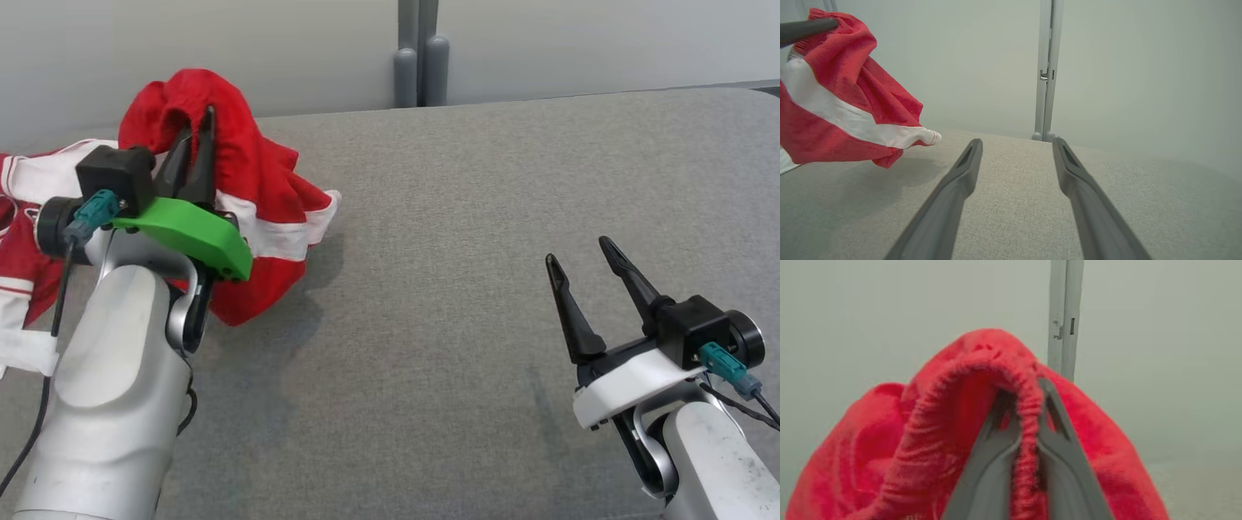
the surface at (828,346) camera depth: 0.547 m
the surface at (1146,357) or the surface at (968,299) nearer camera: the surface at (968,299)
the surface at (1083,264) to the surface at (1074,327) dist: 0.119 m
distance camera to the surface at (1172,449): 0.849 m
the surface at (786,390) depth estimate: 0.555 m
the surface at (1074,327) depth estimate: 0.663 m
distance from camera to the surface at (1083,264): 0.616 m
